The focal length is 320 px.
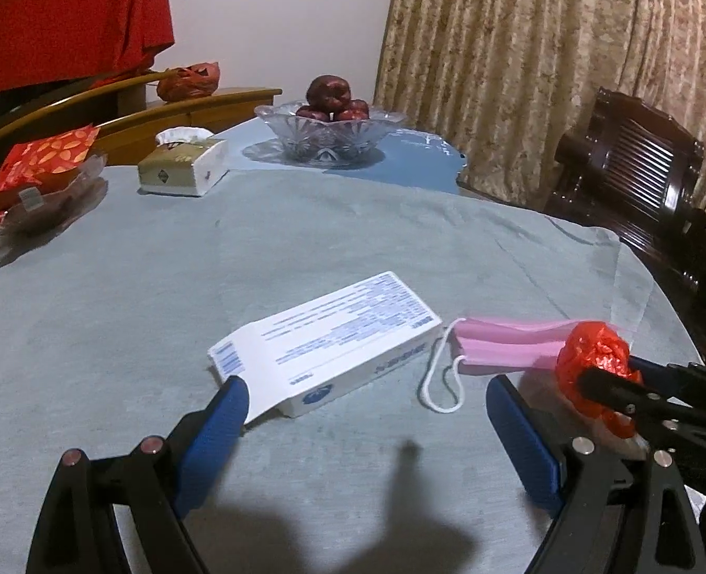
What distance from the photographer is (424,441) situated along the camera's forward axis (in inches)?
6.21

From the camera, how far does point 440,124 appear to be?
78.13 inches

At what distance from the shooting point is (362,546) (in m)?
0.111

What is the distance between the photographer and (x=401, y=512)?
12.5 cm

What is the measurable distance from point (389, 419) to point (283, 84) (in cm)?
193.6

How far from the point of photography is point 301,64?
1.577m

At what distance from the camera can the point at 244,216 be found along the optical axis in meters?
0.342

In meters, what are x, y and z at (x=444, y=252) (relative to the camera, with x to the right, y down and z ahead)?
(0.091, -0.035, 0.310)

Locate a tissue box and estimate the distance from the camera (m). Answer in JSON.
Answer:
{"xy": [183, 166], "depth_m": 0.355}

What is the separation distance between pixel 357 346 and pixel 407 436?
57 mm

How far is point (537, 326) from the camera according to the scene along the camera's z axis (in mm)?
209

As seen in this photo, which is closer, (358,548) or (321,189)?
(358,548)

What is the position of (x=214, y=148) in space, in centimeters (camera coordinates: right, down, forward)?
(-19.0, -18.8, 38.3)

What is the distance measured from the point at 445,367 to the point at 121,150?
1.132 metres

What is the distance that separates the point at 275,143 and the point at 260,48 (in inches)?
49.53

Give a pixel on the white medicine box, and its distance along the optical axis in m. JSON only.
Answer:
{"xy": [334, 344], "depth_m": 0.170}

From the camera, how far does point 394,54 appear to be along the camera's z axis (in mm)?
1941

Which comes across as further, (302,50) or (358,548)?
(302,50)

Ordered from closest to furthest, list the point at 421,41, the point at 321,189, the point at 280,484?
the point at 280,484
the point at 321,189
the point at 421,41
